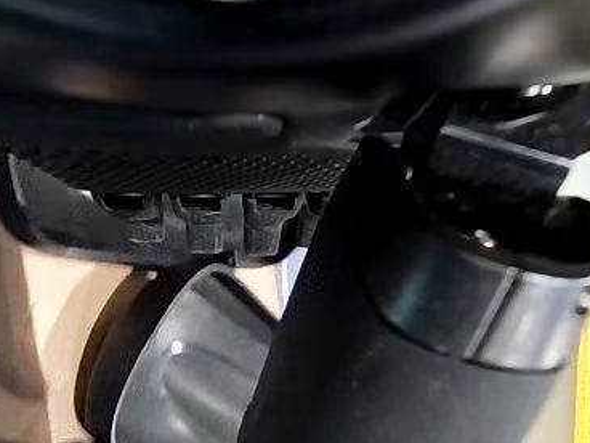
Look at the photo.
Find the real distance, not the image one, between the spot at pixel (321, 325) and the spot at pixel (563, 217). Somewhere around 3.7 centimeters.
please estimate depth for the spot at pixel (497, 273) About 6.5 centimeters from the camera.
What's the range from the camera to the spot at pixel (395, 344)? Its depth is about 7.0 centimeters.
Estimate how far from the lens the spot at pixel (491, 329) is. Around 6.6 centimeters.
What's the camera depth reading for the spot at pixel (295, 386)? The depth is 8.1 centimeters.
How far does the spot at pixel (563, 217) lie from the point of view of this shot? Roughly 7.2 centimeters.
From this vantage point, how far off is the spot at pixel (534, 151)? Maybe 6.7 centimeters.
